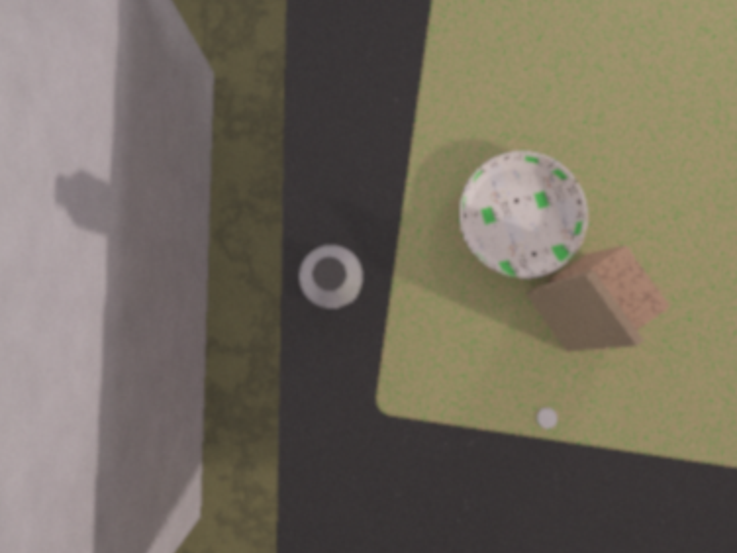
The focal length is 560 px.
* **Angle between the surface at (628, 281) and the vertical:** 90°
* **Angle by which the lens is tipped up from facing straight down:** 4°
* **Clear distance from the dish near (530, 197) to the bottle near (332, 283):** 4.7 inches
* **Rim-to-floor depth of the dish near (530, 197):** 0.9 inches
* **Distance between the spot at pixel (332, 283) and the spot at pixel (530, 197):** 10.8 inches
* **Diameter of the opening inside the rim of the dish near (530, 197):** 5.3 inches
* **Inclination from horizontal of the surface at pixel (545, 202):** 0°
